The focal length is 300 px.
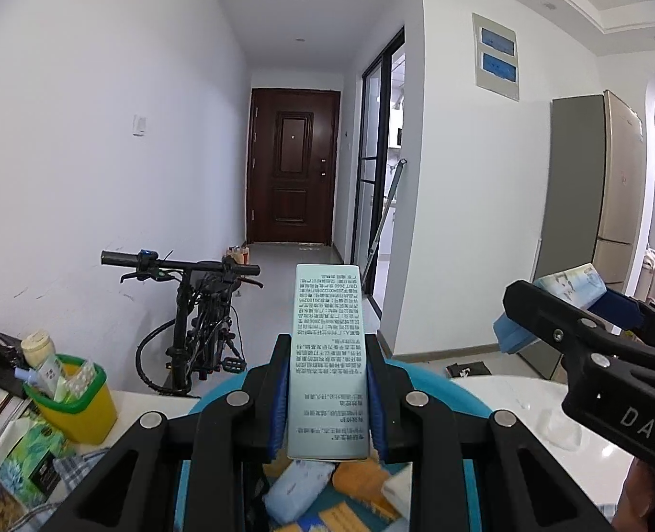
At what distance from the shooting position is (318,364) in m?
0.10

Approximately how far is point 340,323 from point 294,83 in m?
4.14

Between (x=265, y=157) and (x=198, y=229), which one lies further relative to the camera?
(x=265, y=157)

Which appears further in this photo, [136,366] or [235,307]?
[235,307]

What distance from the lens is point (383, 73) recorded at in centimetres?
205.7

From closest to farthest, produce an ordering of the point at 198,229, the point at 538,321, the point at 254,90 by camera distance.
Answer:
1. the point at 538,321
2. the point at 198,229
3. the point at 254,90

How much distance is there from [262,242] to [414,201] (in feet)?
10.03

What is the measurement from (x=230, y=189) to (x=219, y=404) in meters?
3.08

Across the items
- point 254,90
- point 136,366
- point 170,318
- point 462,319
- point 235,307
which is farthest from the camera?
point 254,90

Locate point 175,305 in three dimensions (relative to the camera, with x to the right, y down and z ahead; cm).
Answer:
(-85.8, 22.4, 149.7)

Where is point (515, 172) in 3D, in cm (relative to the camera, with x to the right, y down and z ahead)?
(108.6, -54.0, 138.9)

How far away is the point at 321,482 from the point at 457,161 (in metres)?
1.50

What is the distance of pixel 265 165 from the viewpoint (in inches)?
148.76

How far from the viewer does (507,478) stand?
0.04m

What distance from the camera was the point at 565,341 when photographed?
0.08m

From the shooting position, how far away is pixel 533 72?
3.865 feet

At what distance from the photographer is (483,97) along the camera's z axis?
123.7 centimetres

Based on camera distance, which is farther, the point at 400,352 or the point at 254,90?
the point at 254,90

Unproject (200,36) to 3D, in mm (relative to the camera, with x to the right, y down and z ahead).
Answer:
(-788, -1425, 1284)

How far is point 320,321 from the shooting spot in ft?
0.36

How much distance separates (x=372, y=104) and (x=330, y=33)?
86.2cm

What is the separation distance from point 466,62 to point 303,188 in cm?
298.4

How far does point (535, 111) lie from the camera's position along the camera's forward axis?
1.27 m
